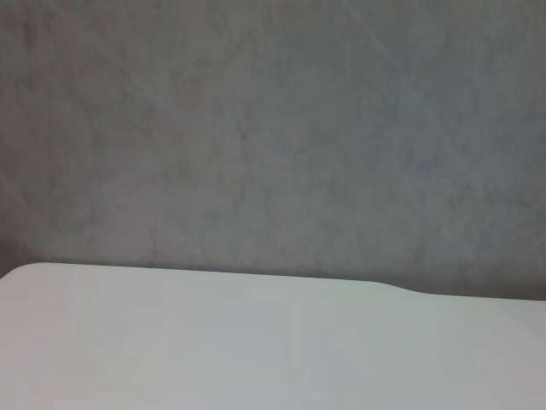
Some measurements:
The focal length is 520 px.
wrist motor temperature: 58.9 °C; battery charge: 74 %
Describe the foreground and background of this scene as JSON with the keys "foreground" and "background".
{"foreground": "smooth, plain white surface", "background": "mottled grey surface with faint streaks"}
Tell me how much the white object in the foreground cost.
I can't tell its price from a photo.
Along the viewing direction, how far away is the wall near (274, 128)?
approximately 52.6 cm
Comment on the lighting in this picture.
The lighting is dim and soft, with the upper part of the picture looking darker than the lower part.
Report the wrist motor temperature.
The wrist motor temperature is 58.9 °C.
